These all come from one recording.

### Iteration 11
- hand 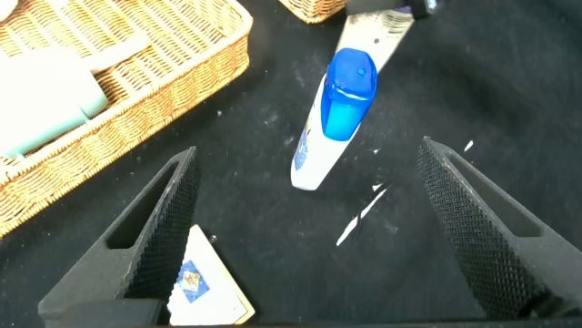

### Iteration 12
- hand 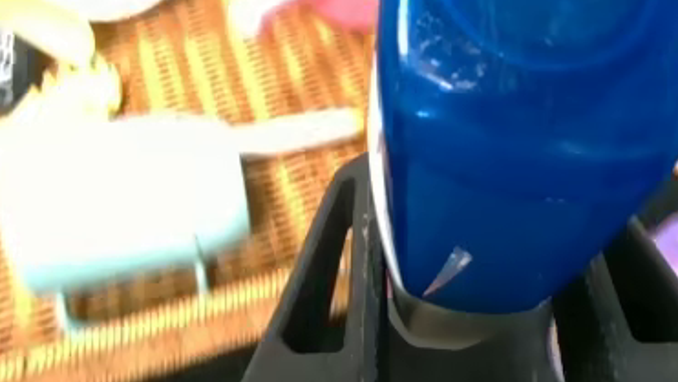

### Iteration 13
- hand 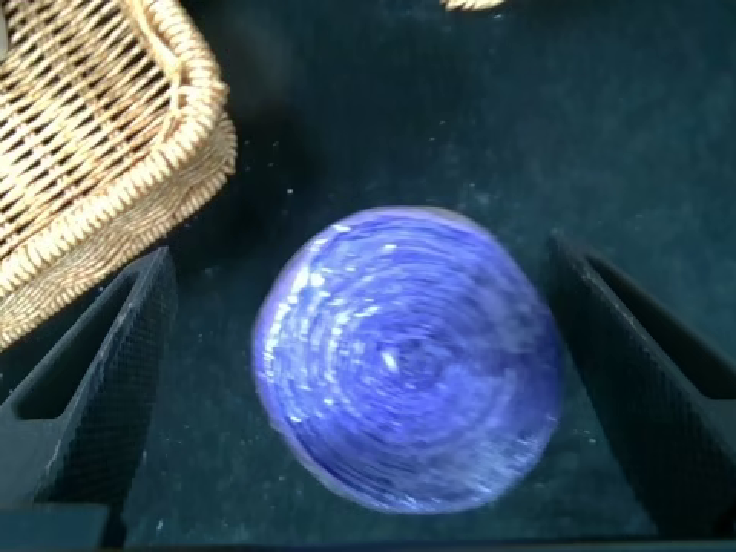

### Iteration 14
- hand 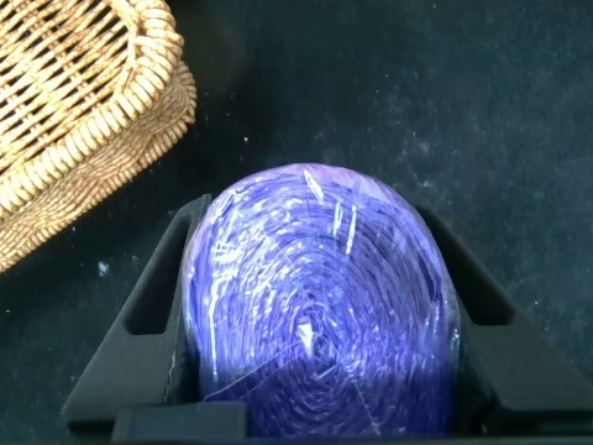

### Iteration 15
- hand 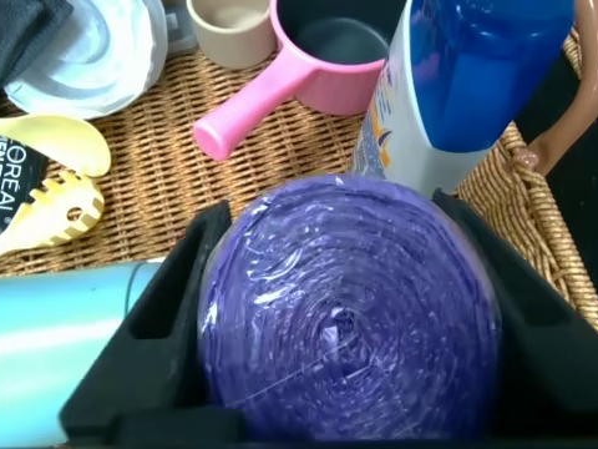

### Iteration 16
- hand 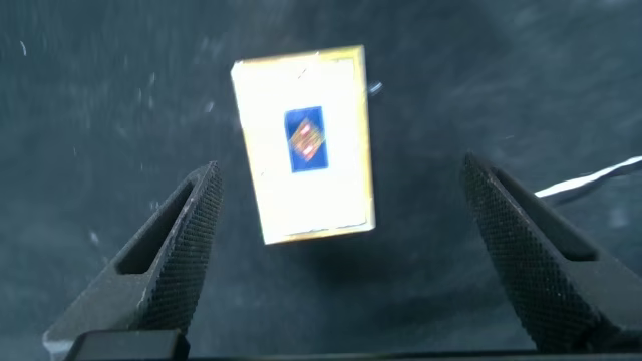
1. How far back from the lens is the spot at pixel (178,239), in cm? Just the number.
8.7
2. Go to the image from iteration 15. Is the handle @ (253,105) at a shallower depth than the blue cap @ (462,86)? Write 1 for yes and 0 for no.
0
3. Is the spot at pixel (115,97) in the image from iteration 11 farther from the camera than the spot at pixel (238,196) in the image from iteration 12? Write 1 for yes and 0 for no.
1
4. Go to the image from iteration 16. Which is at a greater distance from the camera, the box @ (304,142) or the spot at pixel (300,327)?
spot at pixel (300,327)
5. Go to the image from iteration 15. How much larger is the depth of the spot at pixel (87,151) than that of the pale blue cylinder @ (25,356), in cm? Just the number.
9.3
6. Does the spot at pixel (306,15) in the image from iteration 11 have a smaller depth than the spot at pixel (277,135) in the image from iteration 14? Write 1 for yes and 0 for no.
0
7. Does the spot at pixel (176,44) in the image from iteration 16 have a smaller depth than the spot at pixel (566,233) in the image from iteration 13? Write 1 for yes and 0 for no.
1
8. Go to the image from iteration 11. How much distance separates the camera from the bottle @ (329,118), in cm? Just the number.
19.6
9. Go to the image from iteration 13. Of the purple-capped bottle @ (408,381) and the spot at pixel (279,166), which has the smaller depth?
purple-capped bottle @ (408,381)
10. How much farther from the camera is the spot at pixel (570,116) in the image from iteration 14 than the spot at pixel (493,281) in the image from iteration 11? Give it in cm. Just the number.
12.3
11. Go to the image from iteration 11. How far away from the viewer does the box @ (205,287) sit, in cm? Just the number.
26.0
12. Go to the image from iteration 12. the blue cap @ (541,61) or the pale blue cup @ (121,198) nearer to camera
blue cap
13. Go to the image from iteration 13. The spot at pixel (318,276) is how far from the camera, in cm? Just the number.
9.7
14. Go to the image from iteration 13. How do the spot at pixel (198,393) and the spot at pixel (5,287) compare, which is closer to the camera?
spot at pixel (5,287)
